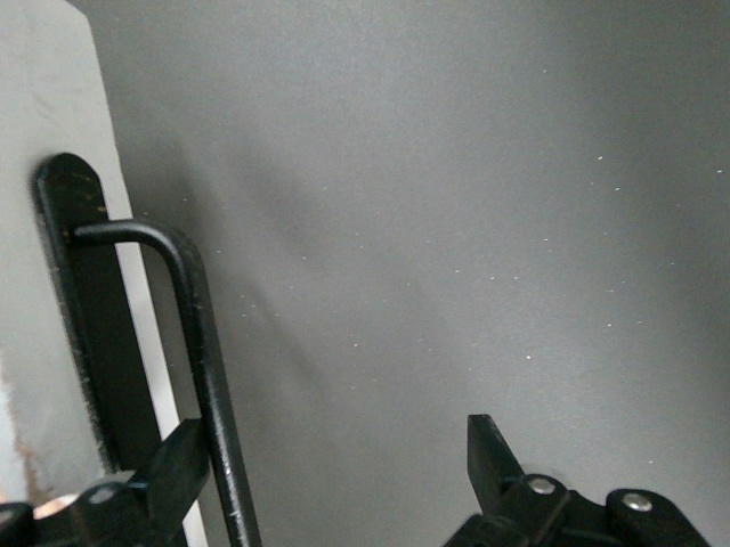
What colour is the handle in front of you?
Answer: The handle is black.
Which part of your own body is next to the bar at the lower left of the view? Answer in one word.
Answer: Gripper
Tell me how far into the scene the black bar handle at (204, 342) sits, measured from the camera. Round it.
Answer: Roughly 0.14 metres.
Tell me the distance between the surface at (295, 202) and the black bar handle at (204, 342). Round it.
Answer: Estimated: 0.15 metres.
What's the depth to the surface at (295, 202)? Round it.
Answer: The surface at (295, 202) sits about 0.28 metres away.
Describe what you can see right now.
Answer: A black bar handle is mounted on a pale panel at the left, with a plain grey speckled surface filling most of the view and two dark gripper fingers at the bottom.
